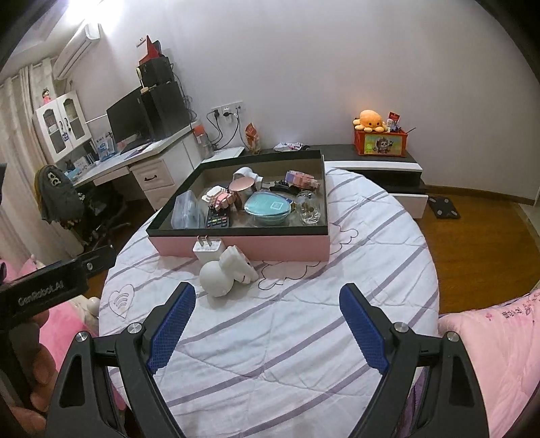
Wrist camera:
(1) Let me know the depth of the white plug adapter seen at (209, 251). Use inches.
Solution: 10.1in.
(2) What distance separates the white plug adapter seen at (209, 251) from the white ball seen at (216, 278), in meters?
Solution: They're about 0.039m apart.
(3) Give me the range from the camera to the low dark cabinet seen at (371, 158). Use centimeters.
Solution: Maybe 107.4cm.
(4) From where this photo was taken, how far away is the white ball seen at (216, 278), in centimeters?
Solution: Roughly 23.5cm.
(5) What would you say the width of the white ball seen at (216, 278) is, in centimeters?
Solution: Probably around 4.5cm.
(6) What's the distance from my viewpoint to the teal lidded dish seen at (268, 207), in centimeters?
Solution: Around 31.0cm.
